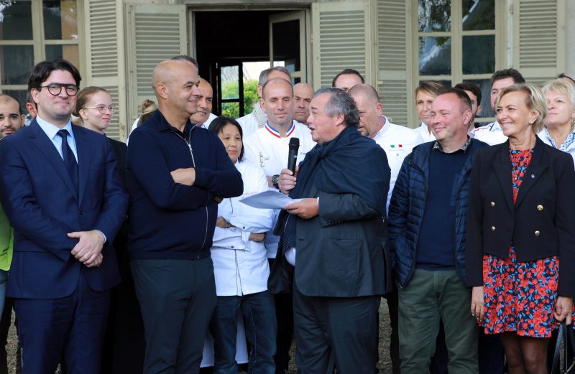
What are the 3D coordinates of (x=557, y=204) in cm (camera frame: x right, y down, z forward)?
(129, 8, 355)

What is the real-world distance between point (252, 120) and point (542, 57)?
3754 millimetres

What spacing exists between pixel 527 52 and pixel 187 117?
5.26m

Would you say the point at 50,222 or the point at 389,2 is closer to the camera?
the point at 50,222

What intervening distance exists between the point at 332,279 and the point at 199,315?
67 cm

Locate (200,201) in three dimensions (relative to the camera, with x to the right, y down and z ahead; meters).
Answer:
(-0.41, 0.07, 3.51)

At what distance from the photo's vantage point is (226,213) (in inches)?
167

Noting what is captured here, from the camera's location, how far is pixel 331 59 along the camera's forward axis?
771 centimetres

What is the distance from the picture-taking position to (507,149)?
3707 millimetres

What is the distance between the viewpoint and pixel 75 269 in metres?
3.38

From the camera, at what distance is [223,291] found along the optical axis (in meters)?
4.20

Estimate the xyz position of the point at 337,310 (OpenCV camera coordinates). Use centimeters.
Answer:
(25, 61, 369)

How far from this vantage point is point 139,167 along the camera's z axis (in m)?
3.45

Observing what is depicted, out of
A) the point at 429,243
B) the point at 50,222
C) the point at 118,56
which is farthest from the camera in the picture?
the point at 118,56

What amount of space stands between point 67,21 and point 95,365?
5550mm

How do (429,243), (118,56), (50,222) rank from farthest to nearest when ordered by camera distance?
(118,56) > (429,243) > (50,222)

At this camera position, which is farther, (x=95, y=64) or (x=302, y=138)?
(x=95, y=64)

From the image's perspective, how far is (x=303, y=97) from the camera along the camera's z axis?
5.50 metres

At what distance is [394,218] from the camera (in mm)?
4086

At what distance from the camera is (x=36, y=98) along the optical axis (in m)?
3.50

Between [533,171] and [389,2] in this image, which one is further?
[389,2]

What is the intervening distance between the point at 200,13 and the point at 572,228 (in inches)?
329

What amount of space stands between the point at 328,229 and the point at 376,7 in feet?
14.9
